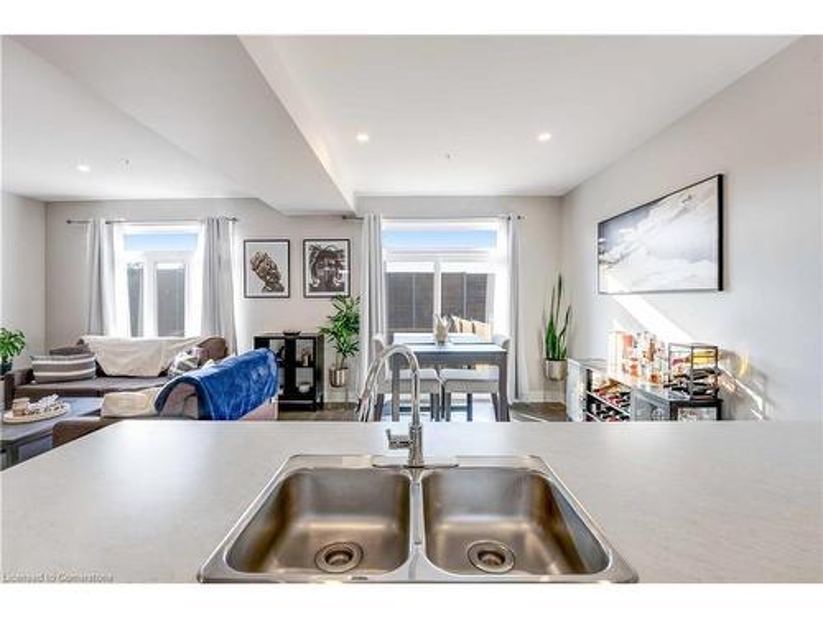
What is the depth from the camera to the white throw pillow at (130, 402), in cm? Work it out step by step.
Edge pixels: (101, 405), (155, 402)
Actual size across the view: about 29.8 cm
Size in pixels = sqrt((155 - 101)^2 + (405 - 402)^2) = 54 px
Focal length: about 400 px
Distance from the camera = focal length * actual size / size in pixels = 400 * 29.8 / 54 = 220.7 cm
